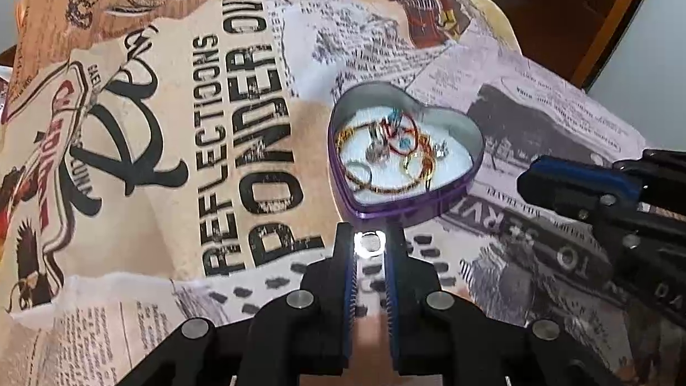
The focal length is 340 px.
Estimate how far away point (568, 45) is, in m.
1.602
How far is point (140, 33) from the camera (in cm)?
32.4
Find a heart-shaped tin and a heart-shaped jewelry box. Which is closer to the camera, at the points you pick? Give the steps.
Heart-shaped tin: at (413, 210), depth ≈ 19.2 cm
Heart-shaped jewelry box: at (444, 129), depth ≈ 23.2 cm
Depths: 19.2 < 23.2
Answer: heart-shaped tin
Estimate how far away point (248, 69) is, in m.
0.262
